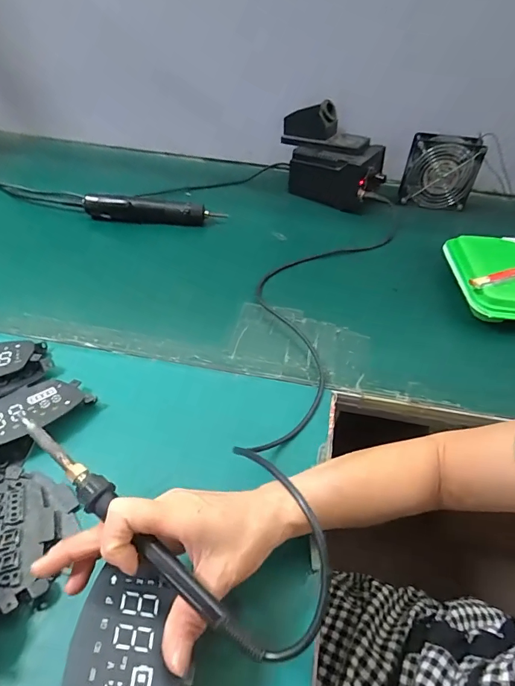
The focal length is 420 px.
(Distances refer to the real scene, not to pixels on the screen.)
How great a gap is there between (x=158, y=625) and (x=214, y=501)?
3.02 inches

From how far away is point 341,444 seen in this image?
1.916 feet

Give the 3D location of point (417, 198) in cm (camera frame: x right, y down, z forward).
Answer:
(29.5, -26.6, 77.5)

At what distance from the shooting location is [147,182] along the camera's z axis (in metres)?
0.791

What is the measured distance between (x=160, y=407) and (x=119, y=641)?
0.757ft

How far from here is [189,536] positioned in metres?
0.252

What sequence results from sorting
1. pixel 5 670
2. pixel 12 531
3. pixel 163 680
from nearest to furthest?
pixel 163 680 < pixel 5 670 < pixel 12 531

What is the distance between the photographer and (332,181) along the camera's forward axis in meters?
0.756

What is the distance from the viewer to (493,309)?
0.538 m

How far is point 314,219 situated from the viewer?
78.1cm

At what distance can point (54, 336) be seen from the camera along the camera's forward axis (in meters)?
0.515

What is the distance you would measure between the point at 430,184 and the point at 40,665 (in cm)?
82.5

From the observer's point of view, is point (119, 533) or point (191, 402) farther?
point (191, 402)

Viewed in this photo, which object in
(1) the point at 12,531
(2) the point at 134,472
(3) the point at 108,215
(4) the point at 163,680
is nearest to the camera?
(4) the point at 163,680

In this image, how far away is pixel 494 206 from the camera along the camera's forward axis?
0.789m

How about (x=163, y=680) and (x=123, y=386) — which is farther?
(x=123, y=386)

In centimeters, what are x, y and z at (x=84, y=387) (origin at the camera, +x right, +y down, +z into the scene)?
(-18.8, 4.8, 45.6)

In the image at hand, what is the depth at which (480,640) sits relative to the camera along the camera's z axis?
41.0 cm

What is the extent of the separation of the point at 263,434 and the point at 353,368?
0.133 meters

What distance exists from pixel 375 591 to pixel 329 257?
45.8cm

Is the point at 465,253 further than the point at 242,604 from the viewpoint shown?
Yes

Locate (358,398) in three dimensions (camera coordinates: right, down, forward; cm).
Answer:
(11.3, 6.3, 47.3)

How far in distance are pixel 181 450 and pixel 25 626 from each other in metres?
0.192
